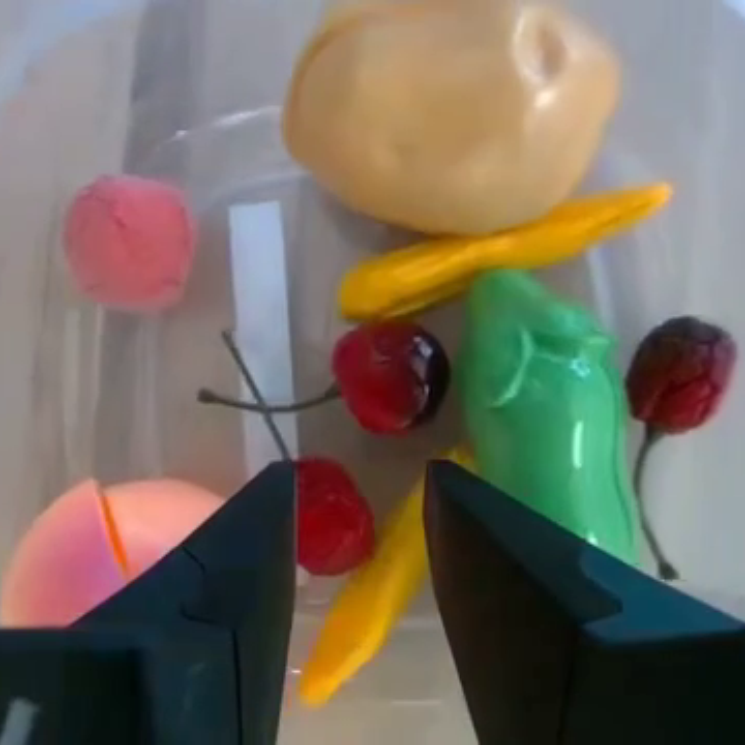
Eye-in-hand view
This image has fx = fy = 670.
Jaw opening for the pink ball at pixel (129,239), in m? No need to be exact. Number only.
0.03
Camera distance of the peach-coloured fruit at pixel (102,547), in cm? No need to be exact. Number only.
13
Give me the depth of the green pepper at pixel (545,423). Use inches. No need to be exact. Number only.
5
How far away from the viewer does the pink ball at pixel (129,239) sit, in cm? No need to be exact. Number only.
14
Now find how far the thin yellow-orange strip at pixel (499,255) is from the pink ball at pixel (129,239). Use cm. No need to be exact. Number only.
8
